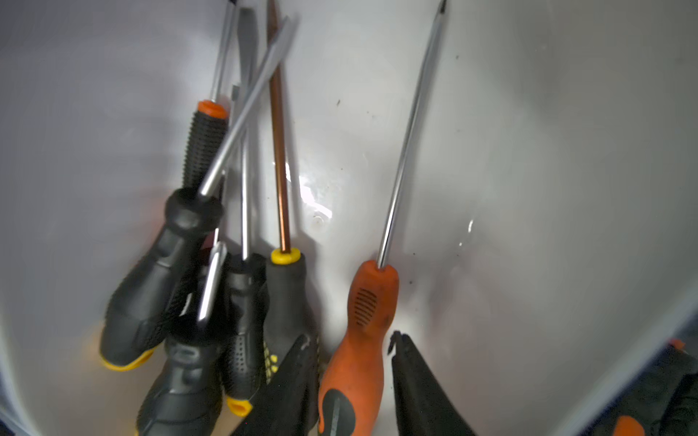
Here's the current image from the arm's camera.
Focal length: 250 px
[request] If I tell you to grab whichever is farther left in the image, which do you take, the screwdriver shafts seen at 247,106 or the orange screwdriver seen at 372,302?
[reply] The screwdriver shafts.
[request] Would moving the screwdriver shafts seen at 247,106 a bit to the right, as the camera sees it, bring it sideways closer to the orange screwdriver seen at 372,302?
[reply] Yes.
